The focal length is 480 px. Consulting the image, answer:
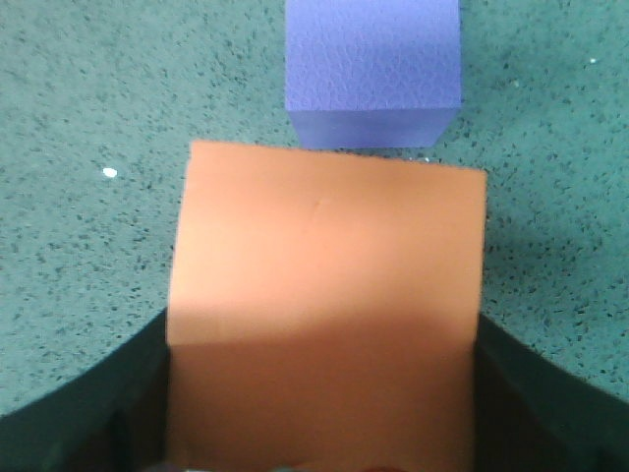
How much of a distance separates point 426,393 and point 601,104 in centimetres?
18.6

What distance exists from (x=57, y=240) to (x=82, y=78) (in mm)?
80

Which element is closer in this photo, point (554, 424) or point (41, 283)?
point (554, 424)

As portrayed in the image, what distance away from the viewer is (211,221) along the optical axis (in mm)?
92

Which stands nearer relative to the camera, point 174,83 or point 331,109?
point 331,109

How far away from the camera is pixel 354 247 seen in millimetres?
92

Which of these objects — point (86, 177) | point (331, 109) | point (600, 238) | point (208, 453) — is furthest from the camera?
point (86, 177)

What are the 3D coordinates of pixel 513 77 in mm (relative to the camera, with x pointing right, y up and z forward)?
(91, 63, 222)

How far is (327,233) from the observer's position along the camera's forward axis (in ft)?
0.302

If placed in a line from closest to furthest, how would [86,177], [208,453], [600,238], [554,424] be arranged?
1. [554,424]
2. [208,453]
3. [600,238]
4. [86,177]

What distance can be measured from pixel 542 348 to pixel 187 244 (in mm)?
177

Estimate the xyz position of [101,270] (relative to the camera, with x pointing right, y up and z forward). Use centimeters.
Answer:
(-10.1, -2.7, 22.9)

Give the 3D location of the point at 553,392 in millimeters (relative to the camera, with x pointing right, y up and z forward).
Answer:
(37, -27, 75)

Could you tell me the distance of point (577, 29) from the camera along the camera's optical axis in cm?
22.2

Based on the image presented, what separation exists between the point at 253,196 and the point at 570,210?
0.174m

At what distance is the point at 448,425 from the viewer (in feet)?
0.297

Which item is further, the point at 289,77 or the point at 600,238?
the point at 600,238

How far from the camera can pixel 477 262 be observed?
0.093 meters

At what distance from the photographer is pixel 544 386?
0.251 feet

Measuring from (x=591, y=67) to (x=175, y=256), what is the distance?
0.694 ft

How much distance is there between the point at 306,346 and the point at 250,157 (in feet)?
0.122

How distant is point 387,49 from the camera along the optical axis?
6.58 inches

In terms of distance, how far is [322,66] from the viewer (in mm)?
168
